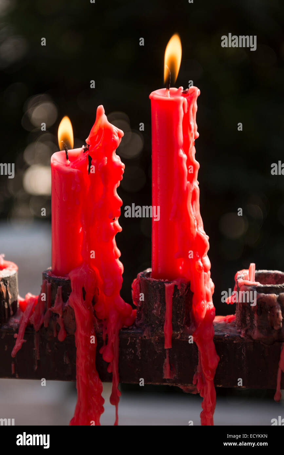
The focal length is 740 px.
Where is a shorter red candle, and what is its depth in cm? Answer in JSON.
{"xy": [67, 205], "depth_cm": 52.1}
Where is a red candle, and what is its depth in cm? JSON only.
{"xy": [182, 220], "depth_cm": 50.2}
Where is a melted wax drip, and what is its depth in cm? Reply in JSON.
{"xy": [200, 257], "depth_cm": 50.9}
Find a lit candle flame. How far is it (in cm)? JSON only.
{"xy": [172, 60], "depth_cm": 50.8}
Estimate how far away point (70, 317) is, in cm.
52.3
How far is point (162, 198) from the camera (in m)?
0.502
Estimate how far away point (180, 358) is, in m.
0.518
